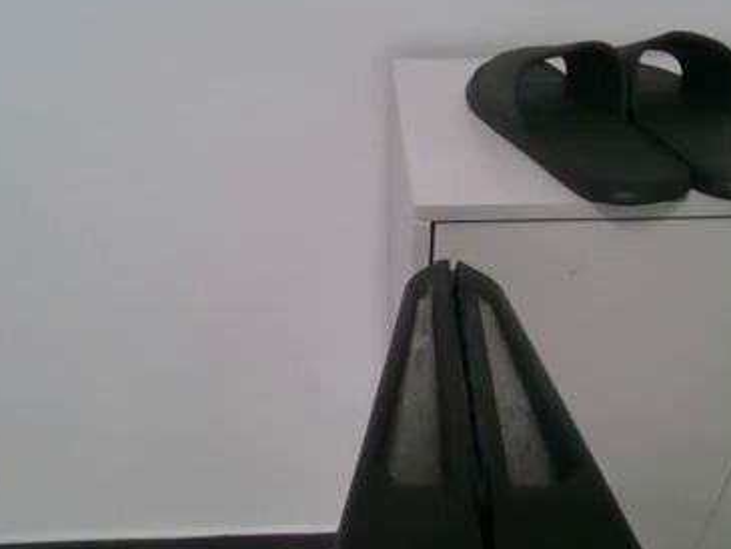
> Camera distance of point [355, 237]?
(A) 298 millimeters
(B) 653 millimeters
(B)
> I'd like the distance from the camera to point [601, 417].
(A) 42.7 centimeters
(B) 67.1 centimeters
(A)
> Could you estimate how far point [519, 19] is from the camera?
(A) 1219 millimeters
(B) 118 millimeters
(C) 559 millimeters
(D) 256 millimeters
(C)
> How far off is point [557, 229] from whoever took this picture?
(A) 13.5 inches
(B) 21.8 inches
(A)
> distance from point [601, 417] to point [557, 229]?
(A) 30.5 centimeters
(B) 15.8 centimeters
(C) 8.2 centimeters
(B)
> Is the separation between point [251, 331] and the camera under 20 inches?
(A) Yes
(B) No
(B)
